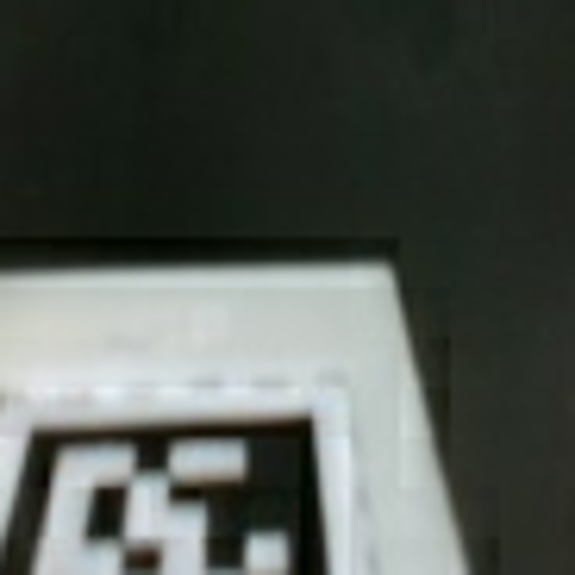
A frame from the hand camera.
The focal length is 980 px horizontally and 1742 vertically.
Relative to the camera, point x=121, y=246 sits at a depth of 13.5 centimetres.
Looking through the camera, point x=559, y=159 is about 13.4 centimetres away.
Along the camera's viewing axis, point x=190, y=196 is 13.3 centimetres out.
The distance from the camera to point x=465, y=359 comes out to 14.0 centimetres.
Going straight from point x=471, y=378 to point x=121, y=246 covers 5.0 centimetres.
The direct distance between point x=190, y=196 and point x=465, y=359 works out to 4.1 centimetres.
